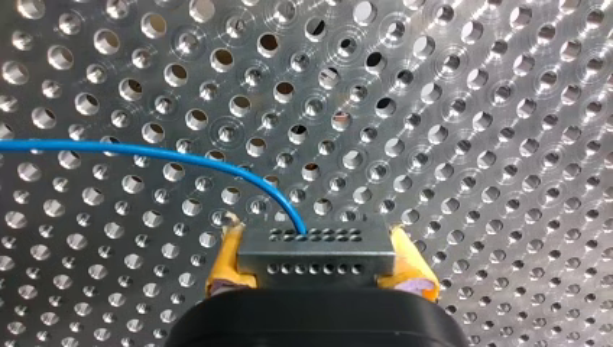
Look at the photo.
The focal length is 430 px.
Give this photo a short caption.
Blue cable against a perforated metal plate
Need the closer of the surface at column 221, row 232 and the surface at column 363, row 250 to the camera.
The surface at column 363, row 250
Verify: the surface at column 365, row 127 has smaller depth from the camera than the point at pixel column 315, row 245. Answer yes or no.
No
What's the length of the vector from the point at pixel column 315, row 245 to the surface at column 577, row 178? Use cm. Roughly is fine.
16 centimeters
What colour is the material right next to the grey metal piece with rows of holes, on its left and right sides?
Yellow
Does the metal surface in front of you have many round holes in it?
Yes, it is covered with round holes.
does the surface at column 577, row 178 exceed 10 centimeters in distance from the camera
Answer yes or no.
Yes
